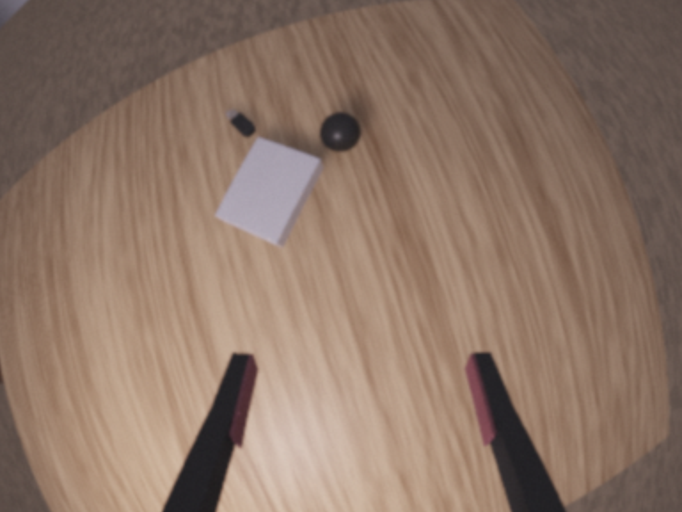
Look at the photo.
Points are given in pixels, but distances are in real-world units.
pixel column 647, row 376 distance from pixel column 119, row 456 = 0.71 m
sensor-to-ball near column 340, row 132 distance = 0.31 m
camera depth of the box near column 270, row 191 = 0.32 m
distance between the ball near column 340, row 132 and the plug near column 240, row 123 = 0.13 m
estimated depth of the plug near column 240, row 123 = 0.35 m
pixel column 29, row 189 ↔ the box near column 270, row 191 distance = 0.49 m
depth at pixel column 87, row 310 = 0.34 m
